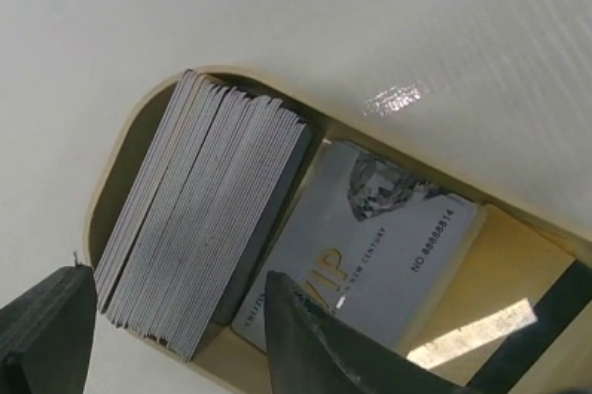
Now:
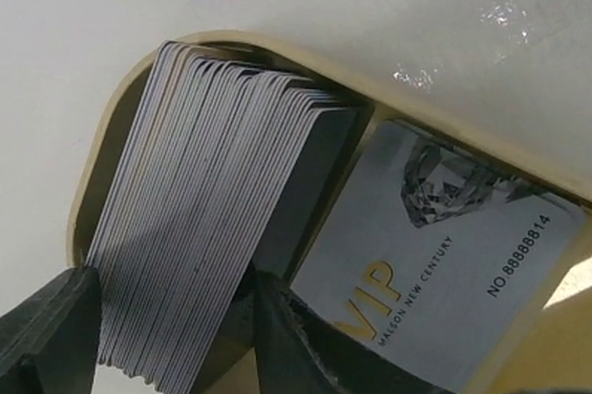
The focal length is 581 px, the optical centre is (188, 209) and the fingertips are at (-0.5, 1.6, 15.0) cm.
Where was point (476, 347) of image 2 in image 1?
[404, 314]
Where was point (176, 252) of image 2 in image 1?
[185, 238]
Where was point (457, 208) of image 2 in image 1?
[388, 206]
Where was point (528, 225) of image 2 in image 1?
[439, 217]
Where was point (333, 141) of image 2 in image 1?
[299, 156]
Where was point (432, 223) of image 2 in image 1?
[370, 218]
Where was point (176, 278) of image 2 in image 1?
[185, 259]
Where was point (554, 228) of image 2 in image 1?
[456, 219]
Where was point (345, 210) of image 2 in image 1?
[306, 207]
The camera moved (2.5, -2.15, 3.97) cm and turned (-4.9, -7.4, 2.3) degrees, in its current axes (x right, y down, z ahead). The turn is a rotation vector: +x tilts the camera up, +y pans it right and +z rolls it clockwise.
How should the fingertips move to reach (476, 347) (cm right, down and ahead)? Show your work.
Match in image 1: (404, 314)
Lens distortion: small
Corrected for the turn = (404, 314) rotated by (4.9, 7.4, -2.3) degrees = (494, 257)
Parallax in y = 257 - 347 = -90 px
Pixels from centre = 257 - 209 = 48 px
Depth = (focal length * move down - pixels from centre * move ahead) / parallax = (581 * (-2.15) - 48 * 3.97) / (-90) = (-1249.15 - 190.56) / (-90) = -1439.71 / (-90) = 16.0 cm
Right of the camera ≈ 8.1 cm
Down from the camera ≈ 3.9 cm
Offset = (right, down, depth) - fingertips = (8.1, 3.9, 16.0) - (-0.5, 1.6, 15.0) = (8.6, 2.3, 1.0) cm
If I closed now, would that point be between the fingertips? no
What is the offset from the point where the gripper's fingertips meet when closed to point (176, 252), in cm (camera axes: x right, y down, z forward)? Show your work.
Match in image 1: (185, 238)
Lens distortion: small
Corrected for the turn = (185, 238) rotated by (4.9, 7.4, -2.3) degrees = (261, 187)
Parallax in x = 261 - 176 = 85 px
Pixels from centre = 261 - 188 = 73 px
Depth = (focal length * move right - pixels from centre * move ahead) / parallax = (581 * 2.5 - 73 * 3.97) / 85 = (1452.5 - 289.81) / 85 = 1162.69 / 85 = 13.7 cm
Right of the camera = (x - centre x) * depth / focal length = (176 - 188) * 13.7 / 581 = -0.3 cm
Down from the camera = (y - centre y) * depth / focal length = (252 - 209) * 13.7 / 581 = 1.0 cm
Offset = (right, down, depth) - fingertips = (-0.3, 1.0, 13.7) - (-0.5, 1.6, 15.0) = (0.2, -0.6, -1.3) cm
If I closed now, would that point be between the fingertips? maybe
